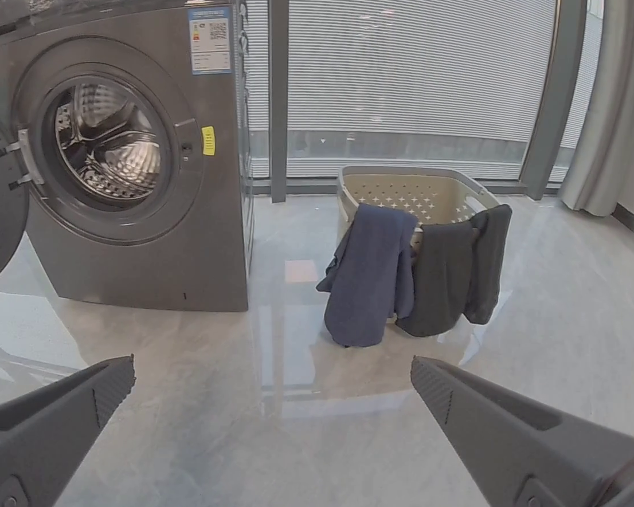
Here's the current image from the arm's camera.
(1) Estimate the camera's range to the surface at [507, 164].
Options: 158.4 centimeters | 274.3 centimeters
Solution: 158.4 centimeters
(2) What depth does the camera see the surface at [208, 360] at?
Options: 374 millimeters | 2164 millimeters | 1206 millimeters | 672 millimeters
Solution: 672 millimeters
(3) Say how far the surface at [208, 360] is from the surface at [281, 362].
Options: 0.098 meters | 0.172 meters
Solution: 0.172 meters
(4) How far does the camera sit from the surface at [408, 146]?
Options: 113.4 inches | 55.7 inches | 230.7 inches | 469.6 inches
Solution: 55.7 inches
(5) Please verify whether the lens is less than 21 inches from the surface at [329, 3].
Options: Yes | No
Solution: No
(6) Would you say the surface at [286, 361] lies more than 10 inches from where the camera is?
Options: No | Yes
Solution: Yes
